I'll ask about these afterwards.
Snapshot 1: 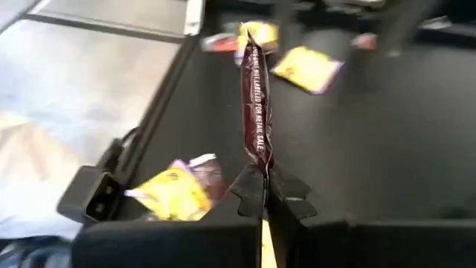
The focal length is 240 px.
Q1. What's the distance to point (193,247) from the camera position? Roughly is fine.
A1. 4 centimetres.

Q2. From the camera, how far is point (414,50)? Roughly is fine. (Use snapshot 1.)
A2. 43 centimetres.

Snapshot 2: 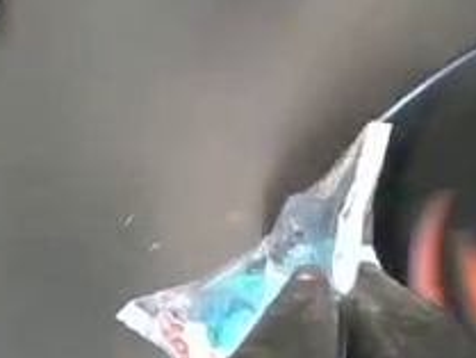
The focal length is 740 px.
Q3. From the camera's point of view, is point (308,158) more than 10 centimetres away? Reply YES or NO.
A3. YES.

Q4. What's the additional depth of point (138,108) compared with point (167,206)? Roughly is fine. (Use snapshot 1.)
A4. 110 centimetres.

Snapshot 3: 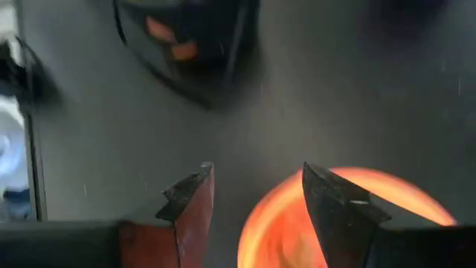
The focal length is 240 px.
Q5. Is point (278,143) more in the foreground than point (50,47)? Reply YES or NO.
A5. YES.

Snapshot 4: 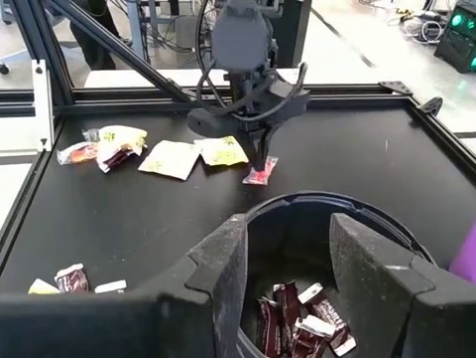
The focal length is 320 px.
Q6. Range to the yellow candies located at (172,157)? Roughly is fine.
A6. 54 centimetres.

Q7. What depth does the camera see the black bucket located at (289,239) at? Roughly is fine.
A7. 34 centimetres.

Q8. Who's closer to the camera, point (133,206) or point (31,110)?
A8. Point (133,206).

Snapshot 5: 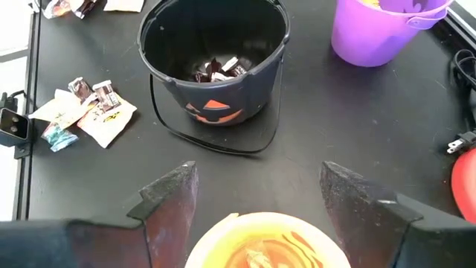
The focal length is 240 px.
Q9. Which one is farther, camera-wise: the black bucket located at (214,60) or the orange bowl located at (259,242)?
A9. The black bucket.

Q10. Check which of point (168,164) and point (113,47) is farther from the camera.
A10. Point (113,47).

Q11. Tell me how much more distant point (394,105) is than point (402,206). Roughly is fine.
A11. 30 centimetres.

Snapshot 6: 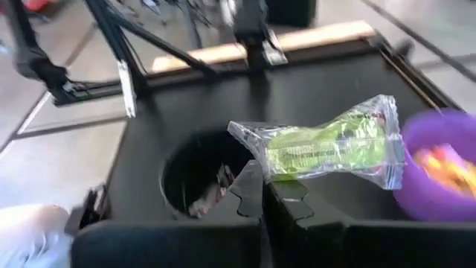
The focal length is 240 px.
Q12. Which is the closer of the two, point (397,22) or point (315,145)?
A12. Point (315,145).

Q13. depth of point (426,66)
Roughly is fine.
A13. 188 centimetres.

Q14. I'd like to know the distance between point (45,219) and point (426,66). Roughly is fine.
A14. 248 centimetres.

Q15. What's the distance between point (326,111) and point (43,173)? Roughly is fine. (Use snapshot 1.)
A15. 50 centimetres.

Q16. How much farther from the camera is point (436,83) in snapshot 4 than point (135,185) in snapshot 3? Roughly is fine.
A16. 246 centimetres.

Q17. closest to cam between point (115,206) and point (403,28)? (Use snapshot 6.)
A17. Point (115,206).

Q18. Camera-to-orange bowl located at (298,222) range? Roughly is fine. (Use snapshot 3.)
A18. 26 centimetres.

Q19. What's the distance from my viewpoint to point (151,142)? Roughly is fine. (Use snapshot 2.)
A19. 28 centimetres.

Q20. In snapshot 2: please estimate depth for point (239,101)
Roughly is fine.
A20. 29 centimetres.

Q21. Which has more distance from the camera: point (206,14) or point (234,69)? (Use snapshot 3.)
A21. Point (234,69).

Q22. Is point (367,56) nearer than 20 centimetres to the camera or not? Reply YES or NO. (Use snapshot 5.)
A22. NO.

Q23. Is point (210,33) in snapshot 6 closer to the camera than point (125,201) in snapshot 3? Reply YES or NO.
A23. NO.

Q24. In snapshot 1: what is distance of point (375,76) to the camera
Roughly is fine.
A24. 39 centimetres.

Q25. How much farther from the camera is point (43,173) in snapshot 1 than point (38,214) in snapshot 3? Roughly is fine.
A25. 15 centimetres.

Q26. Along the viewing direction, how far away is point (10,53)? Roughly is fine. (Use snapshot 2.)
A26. 27 centimetres.

